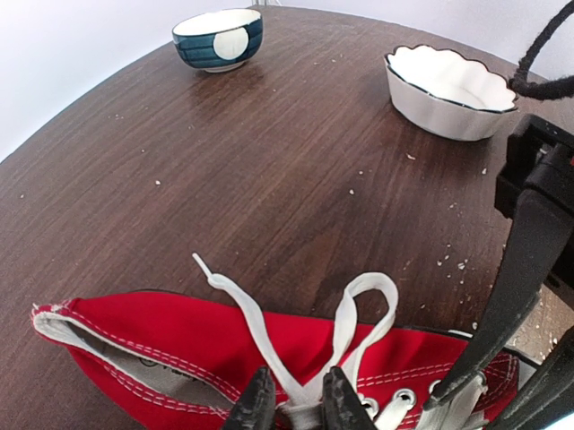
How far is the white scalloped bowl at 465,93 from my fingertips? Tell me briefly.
My estimate: 335 mm.
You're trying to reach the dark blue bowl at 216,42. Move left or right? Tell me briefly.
The answer is left.
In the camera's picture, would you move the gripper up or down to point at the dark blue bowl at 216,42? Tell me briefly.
It's up.
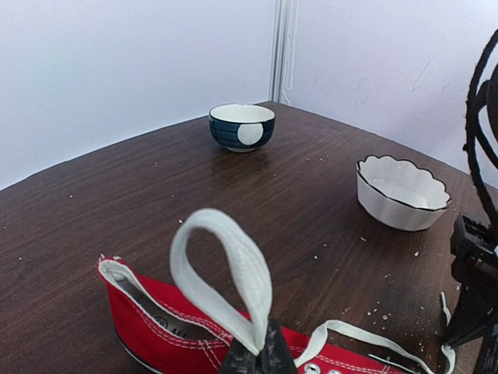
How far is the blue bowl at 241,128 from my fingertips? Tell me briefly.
My estimate: 331 mm.
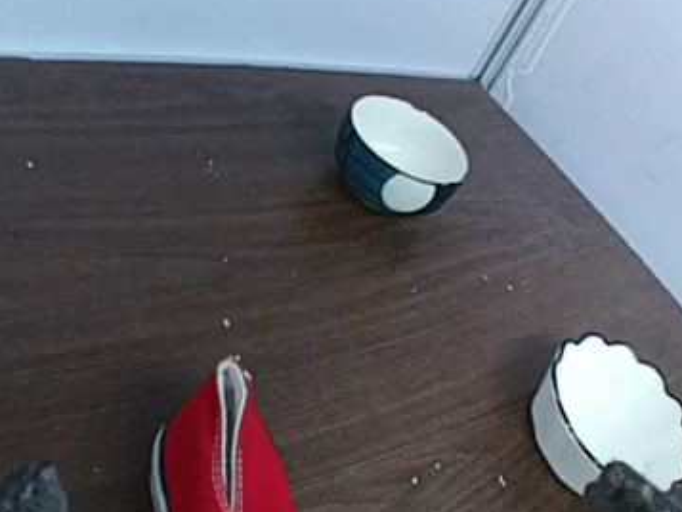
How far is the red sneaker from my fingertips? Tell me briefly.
My estimate: 182 mm.
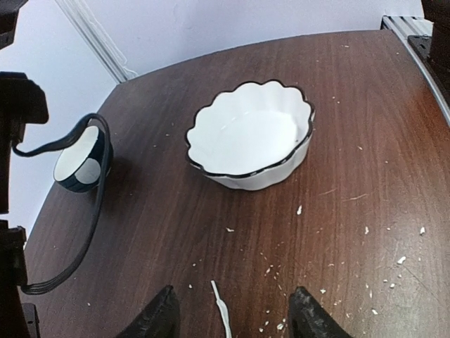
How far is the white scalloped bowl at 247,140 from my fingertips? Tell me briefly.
My estimate: 202 mm.
